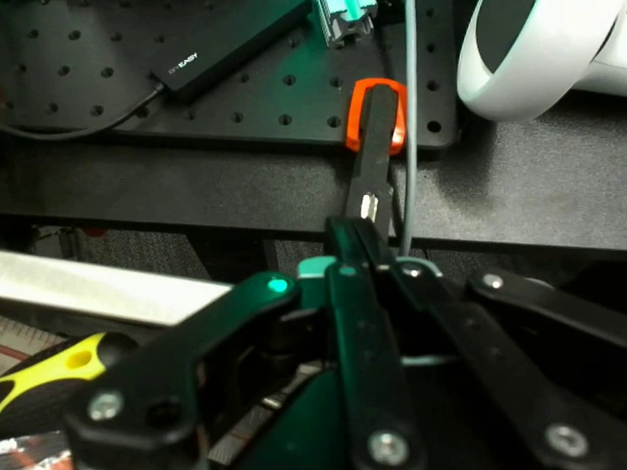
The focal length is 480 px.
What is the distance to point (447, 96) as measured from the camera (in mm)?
263

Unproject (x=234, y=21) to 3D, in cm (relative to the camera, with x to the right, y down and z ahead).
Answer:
(-4.5, -12.0, 26.9)

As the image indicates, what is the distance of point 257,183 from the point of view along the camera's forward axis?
0.27 m

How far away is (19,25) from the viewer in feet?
0.95

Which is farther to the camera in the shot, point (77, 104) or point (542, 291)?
point (77, 104)

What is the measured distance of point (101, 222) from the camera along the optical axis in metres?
0.26

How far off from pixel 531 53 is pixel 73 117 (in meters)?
0.23

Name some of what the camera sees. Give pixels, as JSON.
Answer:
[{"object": "drawer", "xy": [27, 277]}]

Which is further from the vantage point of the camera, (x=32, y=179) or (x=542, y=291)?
(x=32, y=179)

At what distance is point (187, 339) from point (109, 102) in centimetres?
21.8

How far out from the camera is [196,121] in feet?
0.87

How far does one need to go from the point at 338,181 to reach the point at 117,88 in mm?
139

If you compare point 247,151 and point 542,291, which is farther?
point 247,151

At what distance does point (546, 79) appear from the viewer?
0.20m

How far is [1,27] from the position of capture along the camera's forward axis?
11.38 inches

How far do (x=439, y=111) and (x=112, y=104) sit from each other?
18.2 centimetres

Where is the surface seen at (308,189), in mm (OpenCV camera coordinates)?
(-3, -25, 262)

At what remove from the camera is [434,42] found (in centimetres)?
27.3
